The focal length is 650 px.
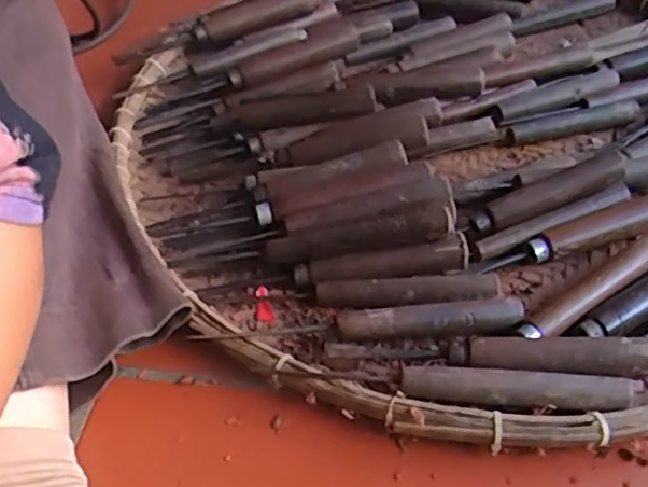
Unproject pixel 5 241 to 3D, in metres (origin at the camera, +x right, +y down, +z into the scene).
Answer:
(-0.120, 0.000, 0.249)

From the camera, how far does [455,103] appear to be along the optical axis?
52.8 centimetres

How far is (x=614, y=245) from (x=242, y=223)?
24.2 centimetres

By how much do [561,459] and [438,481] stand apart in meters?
0.065

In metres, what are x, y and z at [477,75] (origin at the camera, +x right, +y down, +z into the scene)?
(0.119, -0.127, 0.524)

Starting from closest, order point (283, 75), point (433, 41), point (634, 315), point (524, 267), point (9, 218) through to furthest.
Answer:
point (9, 218) → point (634, 315) → point (524, 267) → point (283, 75) → point (433, 41)

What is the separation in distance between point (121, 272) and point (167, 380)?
0.068 m

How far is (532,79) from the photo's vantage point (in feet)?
1.778

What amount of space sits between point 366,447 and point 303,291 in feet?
0.353

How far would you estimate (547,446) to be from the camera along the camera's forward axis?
1.036ft

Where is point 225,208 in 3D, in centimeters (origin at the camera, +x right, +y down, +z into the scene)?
(-6.8, -2.3, 45.8)

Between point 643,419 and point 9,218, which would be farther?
point 643,419

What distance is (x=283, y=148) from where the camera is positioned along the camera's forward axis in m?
0.482

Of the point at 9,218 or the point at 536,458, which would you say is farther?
the point at 536,458

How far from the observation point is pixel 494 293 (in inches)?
15.16

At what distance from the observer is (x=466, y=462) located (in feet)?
1.067

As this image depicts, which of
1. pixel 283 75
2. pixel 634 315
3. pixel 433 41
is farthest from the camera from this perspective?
pixel 433 41

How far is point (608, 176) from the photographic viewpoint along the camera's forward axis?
0.425m

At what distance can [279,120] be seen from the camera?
501 mm

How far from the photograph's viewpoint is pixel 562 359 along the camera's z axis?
337 mm

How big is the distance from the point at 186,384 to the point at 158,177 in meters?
0.188

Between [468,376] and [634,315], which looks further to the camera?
[634,315]

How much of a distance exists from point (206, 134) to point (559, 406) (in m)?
0.332
